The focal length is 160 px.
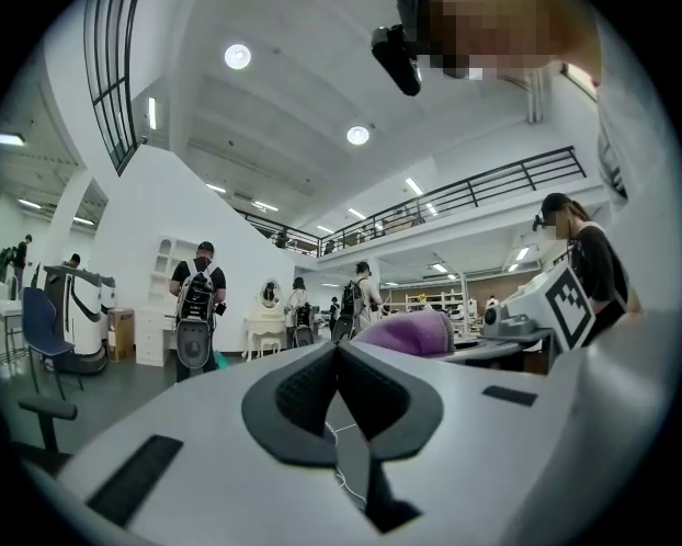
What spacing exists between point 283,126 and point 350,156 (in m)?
2.315

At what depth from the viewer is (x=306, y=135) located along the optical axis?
3.990 metres

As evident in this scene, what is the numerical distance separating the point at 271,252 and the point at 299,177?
411.1 cm

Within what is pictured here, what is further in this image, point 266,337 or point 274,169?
point 274,169

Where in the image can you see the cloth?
(409, 331)

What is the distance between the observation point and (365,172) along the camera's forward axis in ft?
15.515

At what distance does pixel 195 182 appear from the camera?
208.8 centimetres

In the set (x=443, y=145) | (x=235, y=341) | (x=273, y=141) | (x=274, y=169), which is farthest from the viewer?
(x=274, y=169)

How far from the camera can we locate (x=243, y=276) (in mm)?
2676

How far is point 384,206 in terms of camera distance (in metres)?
6.621

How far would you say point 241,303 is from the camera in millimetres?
2589

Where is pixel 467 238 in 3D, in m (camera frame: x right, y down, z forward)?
(2.384, -0.620, 2.634)

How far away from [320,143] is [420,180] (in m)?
3.595

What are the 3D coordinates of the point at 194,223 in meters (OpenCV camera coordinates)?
(-2.410, -0.795, 2.086)

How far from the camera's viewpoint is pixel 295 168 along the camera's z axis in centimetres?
519.8

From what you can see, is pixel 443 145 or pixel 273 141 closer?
pixel 443 145

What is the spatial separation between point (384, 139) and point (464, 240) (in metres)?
3.736

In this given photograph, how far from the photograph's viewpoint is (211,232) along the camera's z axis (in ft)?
7.510
